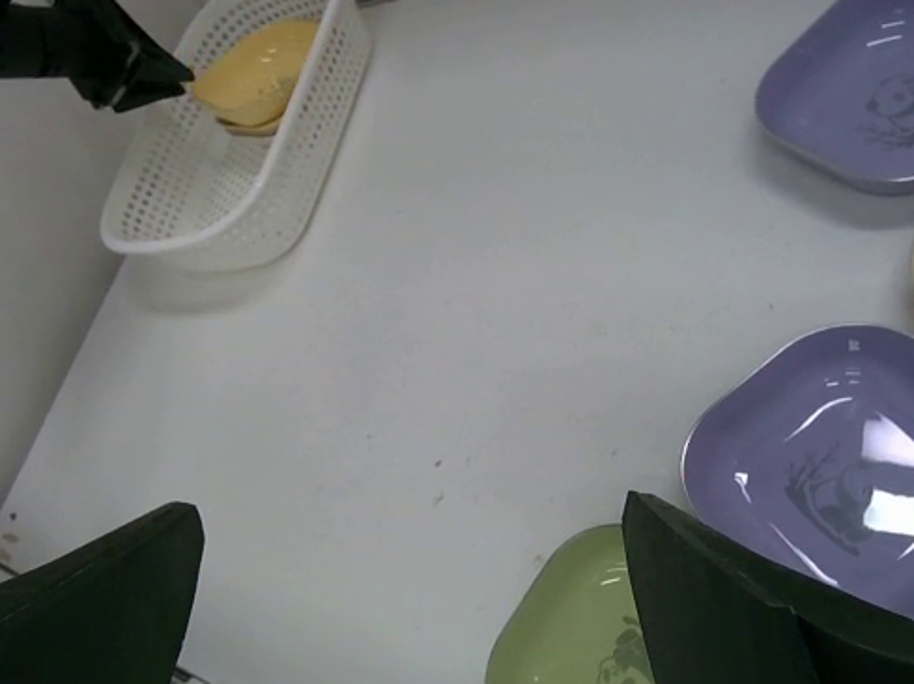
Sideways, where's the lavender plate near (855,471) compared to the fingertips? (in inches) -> 8.9 right
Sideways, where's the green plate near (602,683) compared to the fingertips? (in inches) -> 3.8 right
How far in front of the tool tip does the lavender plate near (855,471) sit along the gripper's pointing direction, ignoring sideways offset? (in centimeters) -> 14.5
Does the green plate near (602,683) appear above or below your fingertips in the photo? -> below
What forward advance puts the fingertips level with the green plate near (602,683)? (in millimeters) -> 68
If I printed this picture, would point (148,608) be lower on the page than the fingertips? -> yes
